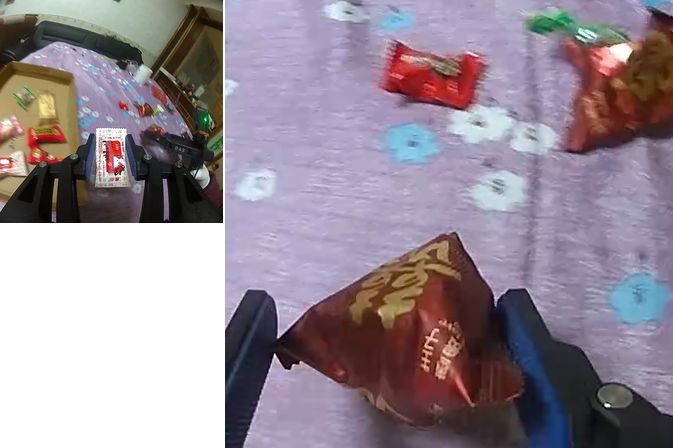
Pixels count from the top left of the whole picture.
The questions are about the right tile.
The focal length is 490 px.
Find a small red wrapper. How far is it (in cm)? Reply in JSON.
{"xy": [431, 72], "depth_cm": 21.1}
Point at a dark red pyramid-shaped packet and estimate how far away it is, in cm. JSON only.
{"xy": [407, 330], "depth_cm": 9.2}
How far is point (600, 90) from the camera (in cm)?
16.8
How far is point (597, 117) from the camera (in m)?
0.169
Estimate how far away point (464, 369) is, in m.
0.082
